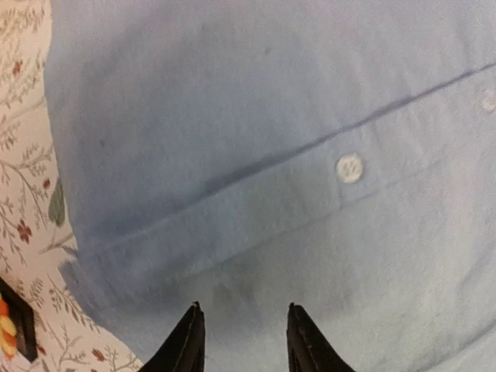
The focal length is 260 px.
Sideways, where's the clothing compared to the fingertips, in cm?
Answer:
For the clothing: 1.8 cm to the left.
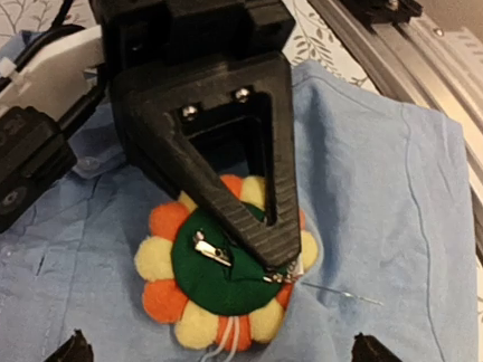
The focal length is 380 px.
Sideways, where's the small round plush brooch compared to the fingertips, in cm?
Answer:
For the small round plush brooch: 0.5 cm to the left.
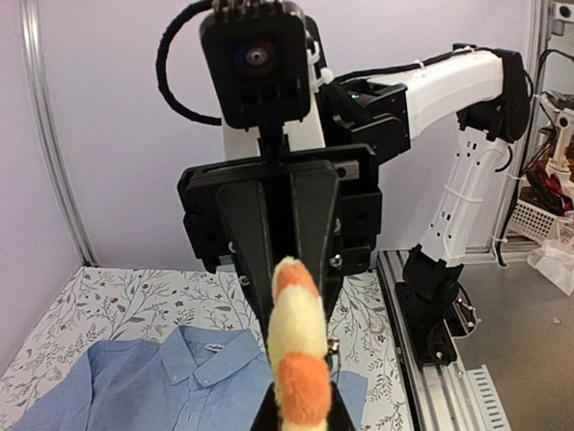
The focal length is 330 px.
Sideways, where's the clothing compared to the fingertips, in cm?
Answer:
For the clothing: 17.5 cm to the left.
